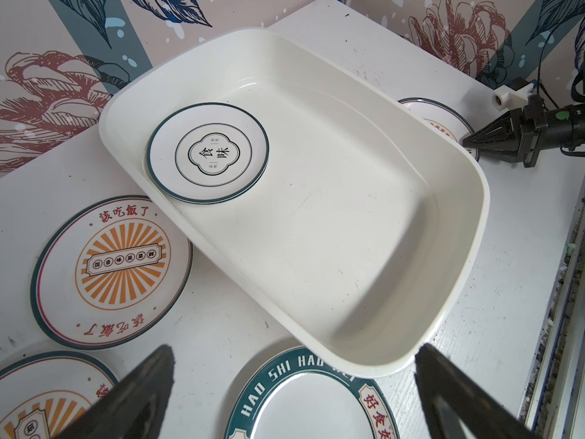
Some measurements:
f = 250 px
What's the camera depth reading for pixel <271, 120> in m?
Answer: 0.443
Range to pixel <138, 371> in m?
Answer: 0.079
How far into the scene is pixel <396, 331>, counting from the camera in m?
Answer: 0.273
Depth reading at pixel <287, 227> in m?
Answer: 0.362
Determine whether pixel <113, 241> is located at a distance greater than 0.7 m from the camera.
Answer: No
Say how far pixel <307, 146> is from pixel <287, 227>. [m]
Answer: 0.148
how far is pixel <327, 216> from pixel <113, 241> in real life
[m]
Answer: 0.296
